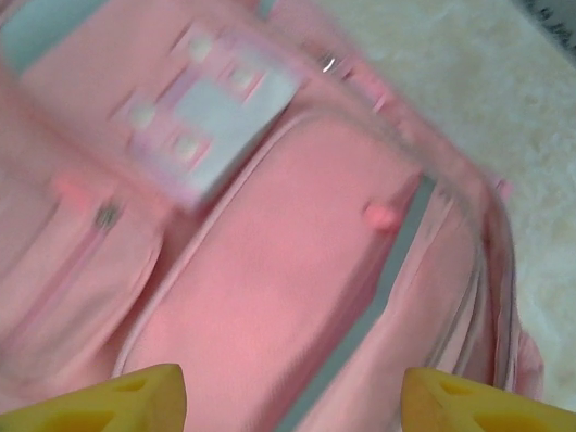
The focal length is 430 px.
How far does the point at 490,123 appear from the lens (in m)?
0.41

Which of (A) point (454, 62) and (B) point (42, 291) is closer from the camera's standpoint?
(B) point (42, 291)

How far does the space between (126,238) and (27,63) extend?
12.5cm

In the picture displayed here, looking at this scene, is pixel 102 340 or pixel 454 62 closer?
pixel 102 340

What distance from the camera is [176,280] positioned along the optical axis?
0.24m

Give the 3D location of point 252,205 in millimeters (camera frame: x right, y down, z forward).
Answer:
(-21, -6, 262)

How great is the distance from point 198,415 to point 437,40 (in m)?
0.39

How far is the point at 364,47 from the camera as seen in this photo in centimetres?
39.5

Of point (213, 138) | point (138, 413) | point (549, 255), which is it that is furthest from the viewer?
point (549, 255)

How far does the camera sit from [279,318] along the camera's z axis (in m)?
0.24

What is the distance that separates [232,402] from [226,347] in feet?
0.09

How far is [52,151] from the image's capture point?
10.01 inches

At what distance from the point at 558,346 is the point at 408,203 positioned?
0.21 meters

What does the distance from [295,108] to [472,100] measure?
207 mm

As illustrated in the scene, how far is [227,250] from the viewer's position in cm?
25.1

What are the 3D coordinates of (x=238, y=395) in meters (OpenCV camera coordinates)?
(-0.026, 0.095, 0.222)

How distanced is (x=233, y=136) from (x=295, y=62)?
0.248ft

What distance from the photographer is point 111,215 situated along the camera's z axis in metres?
0.25

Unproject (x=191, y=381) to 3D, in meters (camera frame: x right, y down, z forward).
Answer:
(-0.050, 0.087, 0.221)

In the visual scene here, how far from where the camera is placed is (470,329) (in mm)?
265

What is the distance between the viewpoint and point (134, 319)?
23.7 centimetres

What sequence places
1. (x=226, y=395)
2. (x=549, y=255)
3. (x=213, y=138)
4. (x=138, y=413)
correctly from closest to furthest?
(x=138, y=413)
(x=226, y=395)
(x=213, y=138)
(x=549, y=255)

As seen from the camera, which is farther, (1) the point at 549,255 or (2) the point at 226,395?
(1) the point at 549,255
